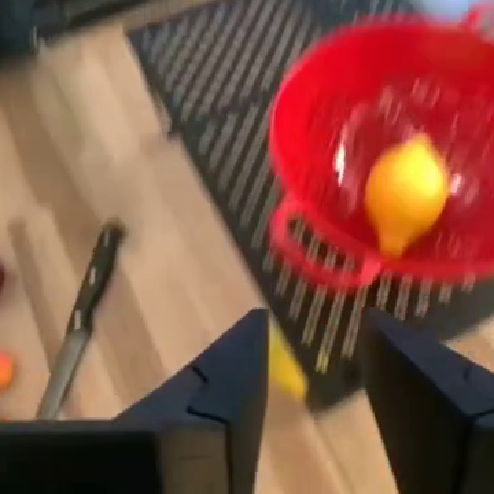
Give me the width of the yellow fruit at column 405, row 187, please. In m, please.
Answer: About 0.045 m across.
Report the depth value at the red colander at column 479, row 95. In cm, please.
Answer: Estimated at 25.6 cm.
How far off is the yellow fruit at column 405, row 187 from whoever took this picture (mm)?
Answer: Around 223 mm.
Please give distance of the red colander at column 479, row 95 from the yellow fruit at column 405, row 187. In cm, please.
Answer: Somewhere around 8.5 cm.
